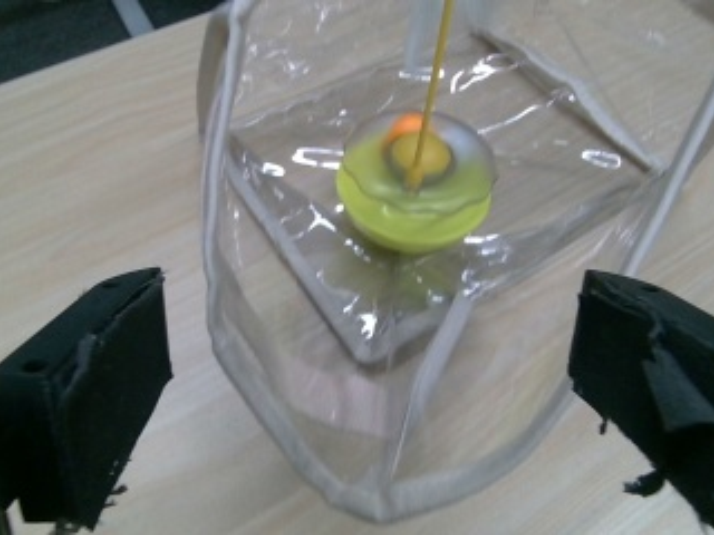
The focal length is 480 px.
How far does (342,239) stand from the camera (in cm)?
29.5

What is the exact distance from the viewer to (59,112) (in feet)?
1.129

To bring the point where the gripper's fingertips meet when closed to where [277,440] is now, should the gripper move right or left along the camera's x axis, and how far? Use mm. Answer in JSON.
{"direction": "left", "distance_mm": 28}

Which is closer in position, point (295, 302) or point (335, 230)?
point (295, 302)

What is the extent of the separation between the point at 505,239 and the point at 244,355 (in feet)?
0.665

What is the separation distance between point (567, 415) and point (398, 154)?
161 mm

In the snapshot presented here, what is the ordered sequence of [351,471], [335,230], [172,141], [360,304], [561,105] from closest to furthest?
1. [351,471]
2. [360,304]
3. [335,230]
4. [172,141]
5. [561,105]

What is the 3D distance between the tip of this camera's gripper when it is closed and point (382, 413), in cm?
15.4

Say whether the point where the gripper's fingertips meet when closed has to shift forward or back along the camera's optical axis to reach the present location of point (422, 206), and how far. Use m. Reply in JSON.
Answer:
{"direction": "forward", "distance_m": 0.138}

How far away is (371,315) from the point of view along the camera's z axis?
27.2 cm

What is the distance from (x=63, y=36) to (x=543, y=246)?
157.8 centimetres

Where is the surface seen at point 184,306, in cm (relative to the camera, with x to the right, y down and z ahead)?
(-10.0, 2.3, 27.3)

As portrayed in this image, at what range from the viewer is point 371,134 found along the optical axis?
10.72 inches

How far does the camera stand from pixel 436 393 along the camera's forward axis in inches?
10.14

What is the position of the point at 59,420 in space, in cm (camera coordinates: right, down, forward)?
(-3.8, 1.9, 5.8)

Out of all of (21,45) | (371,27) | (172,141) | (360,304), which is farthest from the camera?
(21,45)

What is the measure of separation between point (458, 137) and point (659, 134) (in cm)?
18.3

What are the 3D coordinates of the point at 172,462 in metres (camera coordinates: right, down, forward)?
(-0.091, 0.096, 0.232)

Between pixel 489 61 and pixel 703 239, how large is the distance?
19.6 cm

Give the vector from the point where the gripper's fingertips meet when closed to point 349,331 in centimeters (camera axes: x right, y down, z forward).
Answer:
(-0.7, 2.9, 15.4)

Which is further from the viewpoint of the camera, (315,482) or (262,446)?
(262,446)

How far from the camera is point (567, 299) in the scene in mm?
289

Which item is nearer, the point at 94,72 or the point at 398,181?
the point at 398,181

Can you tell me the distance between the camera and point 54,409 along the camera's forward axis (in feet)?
0.190

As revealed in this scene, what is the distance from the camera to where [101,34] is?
4.464 ft

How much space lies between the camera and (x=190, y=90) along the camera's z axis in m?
0.361

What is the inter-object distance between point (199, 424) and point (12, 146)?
9.84 inches
